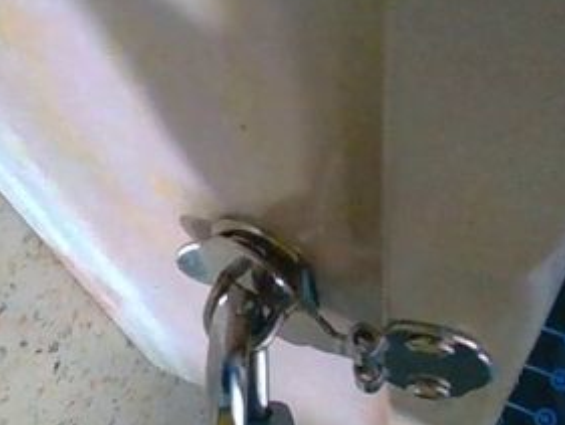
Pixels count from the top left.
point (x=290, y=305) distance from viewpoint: 0.09 m
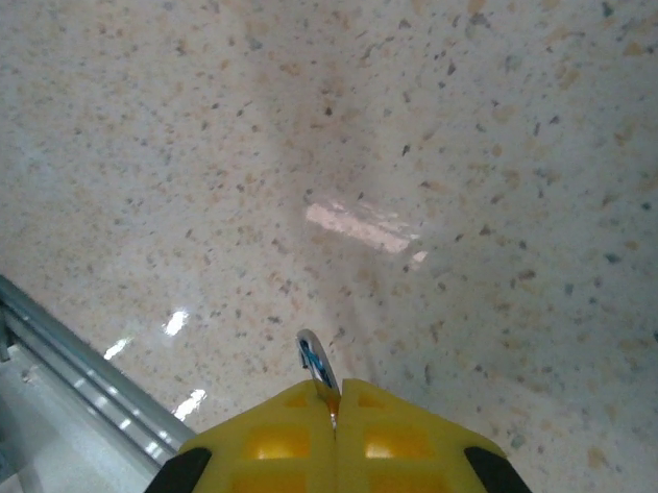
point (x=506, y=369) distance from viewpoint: 0.10 m
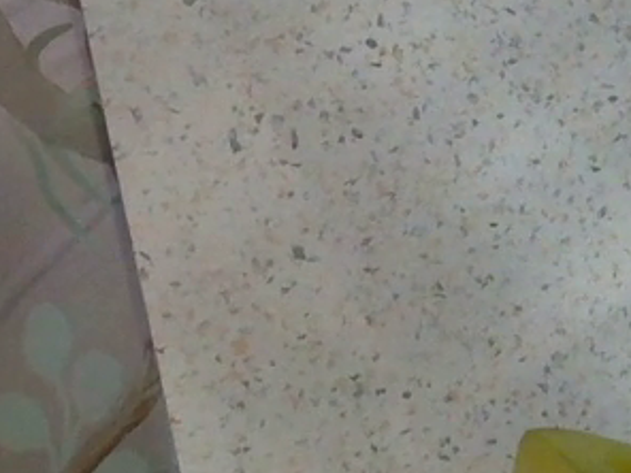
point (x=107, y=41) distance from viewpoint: 0.19 m
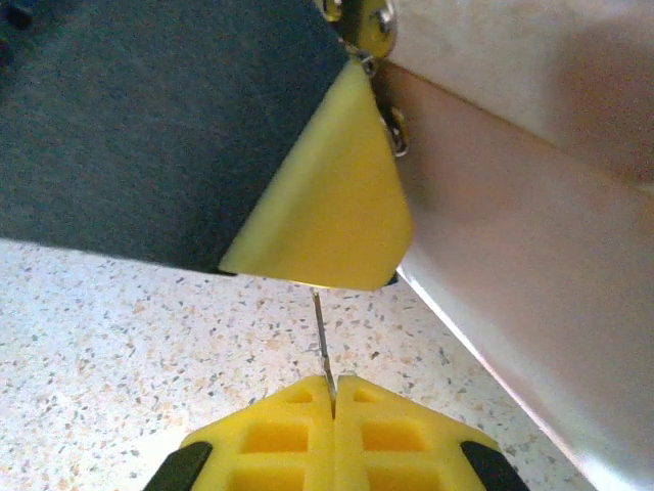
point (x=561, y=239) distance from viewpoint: 0.06 m
